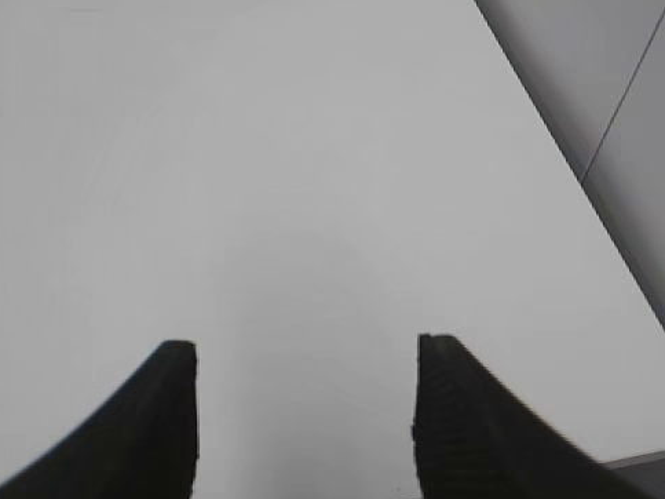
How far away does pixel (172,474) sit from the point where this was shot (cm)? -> 10.0
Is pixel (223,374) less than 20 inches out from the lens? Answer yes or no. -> Yes.
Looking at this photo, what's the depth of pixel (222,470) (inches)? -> 13.4
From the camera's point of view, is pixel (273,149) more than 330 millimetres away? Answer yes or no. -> Yes.
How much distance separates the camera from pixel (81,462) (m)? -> 0.079
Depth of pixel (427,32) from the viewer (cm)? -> 54.4
